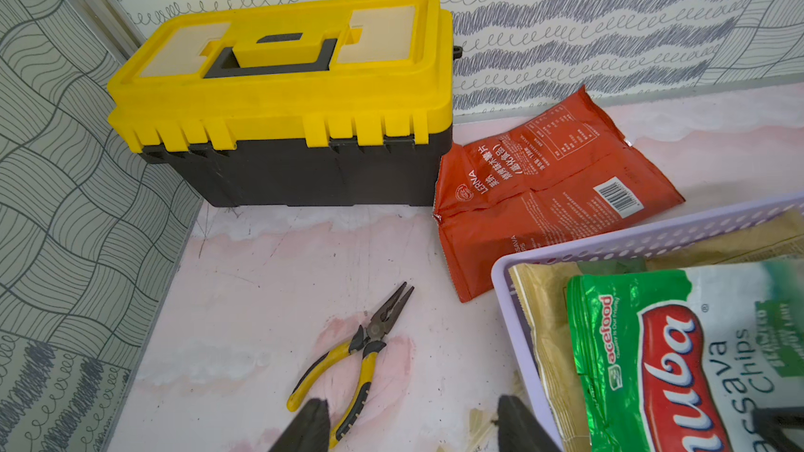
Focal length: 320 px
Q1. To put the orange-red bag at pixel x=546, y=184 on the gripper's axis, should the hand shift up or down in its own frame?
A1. down

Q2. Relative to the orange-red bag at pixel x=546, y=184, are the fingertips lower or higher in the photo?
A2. lower

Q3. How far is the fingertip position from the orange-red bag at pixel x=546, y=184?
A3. 363mm

